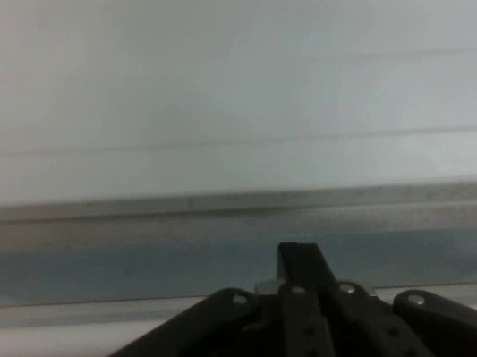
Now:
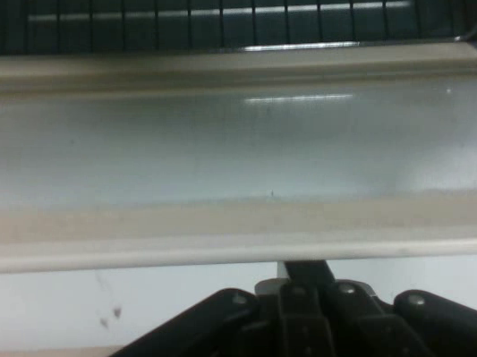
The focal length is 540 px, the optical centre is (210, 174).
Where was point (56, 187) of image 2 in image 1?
out of view
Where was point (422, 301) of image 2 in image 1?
on the gripper
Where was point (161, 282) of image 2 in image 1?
out of view
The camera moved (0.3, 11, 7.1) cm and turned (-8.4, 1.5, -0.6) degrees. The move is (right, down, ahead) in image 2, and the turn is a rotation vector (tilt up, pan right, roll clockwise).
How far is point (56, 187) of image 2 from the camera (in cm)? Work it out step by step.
Same point in image 1: out of view, so can't triangulate
Estimated depth ≈ 40.2 cm
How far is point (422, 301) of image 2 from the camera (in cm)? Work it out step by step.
Same point in image 1: it moves with the camera, so can't triangulate
Estimated depth ≈ 13.4 cm
